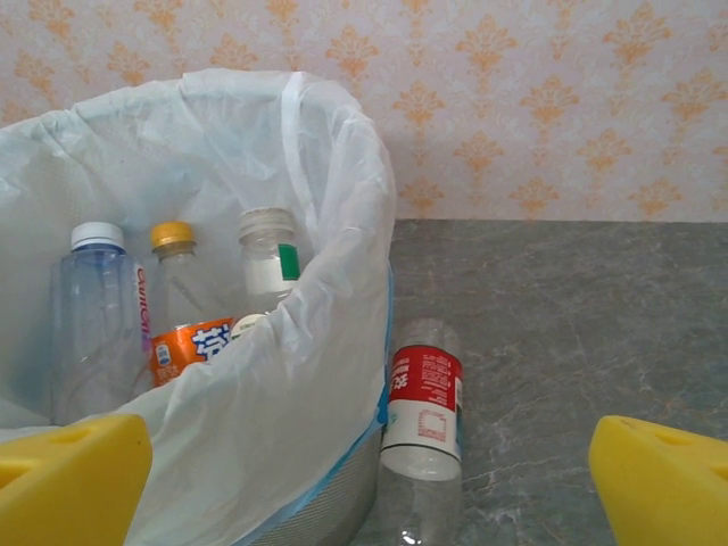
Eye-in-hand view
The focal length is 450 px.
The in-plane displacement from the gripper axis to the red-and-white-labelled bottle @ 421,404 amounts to 1.6 in right and 7.0 in down.
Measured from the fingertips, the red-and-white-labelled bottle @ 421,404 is 10.6 in away.
